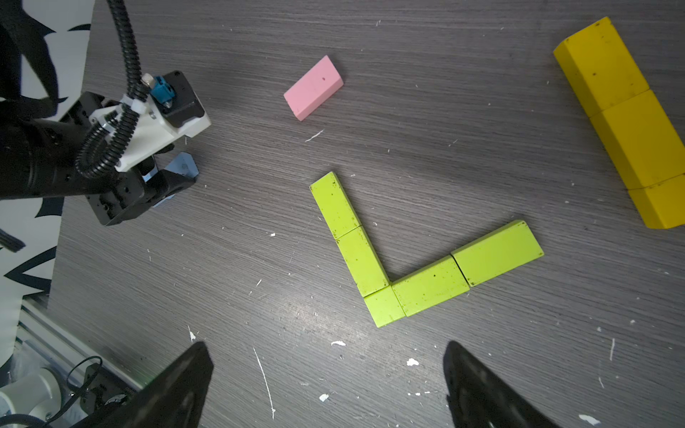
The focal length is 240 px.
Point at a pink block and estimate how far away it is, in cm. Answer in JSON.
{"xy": [319, 83], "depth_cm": 25.0}
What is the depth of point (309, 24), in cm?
27.3
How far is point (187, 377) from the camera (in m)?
0.079
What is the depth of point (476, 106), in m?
0.219
